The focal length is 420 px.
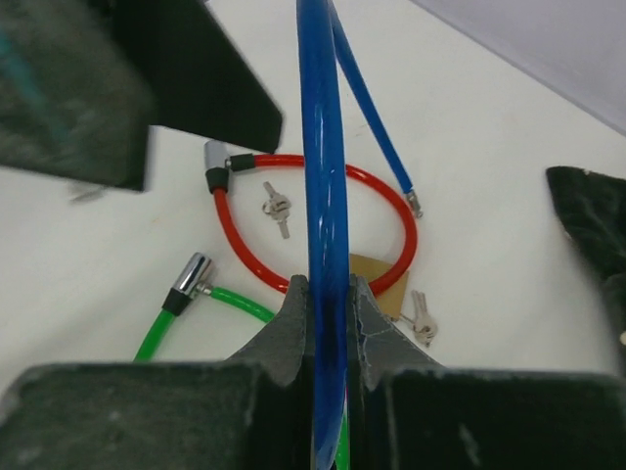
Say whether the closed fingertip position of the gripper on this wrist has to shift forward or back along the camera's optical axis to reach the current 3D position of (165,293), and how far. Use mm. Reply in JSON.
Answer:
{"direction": "forward", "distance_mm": 251}

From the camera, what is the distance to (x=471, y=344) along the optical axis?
0.38m

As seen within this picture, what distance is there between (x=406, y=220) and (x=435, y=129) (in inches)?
5.98

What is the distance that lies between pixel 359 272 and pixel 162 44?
28.7 centimetres

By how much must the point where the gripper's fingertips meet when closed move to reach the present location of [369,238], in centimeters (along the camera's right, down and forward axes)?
(5.1, -1.4, 28.0)

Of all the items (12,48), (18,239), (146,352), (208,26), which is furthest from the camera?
(18,239)

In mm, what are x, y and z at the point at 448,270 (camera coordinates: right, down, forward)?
(135, 35, 412)

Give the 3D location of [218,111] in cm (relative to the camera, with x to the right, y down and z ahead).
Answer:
(-3.1, -4.1, 14.1)

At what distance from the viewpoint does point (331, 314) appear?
0.342ft

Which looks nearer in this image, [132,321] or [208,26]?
[208,26]

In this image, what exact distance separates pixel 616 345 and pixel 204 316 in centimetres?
38.1

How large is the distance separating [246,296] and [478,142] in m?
0.33

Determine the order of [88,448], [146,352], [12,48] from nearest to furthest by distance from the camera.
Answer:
[88,448] < [12,48] < [146,352]

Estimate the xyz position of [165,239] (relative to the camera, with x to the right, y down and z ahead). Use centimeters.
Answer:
(-14.5, 0.4, 42.8)

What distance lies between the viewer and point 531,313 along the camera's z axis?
1.278 ft

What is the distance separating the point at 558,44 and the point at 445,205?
29.5cm

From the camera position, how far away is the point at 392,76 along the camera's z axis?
1.814 ft

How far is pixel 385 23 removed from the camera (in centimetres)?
61.2

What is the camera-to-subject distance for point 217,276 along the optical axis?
408 mm

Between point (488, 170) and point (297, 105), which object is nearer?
point (488, 170)

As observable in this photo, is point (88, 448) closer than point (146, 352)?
Yes

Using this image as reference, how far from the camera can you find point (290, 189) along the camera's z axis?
1.510ft

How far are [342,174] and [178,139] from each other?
1.337ft

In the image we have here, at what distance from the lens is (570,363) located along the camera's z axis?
365 mm

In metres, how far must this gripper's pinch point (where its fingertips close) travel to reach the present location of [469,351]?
0.27

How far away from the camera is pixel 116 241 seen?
0.43m

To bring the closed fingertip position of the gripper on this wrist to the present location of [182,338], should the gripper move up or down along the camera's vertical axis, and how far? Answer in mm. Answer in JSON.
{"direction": "down", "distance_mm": 73}
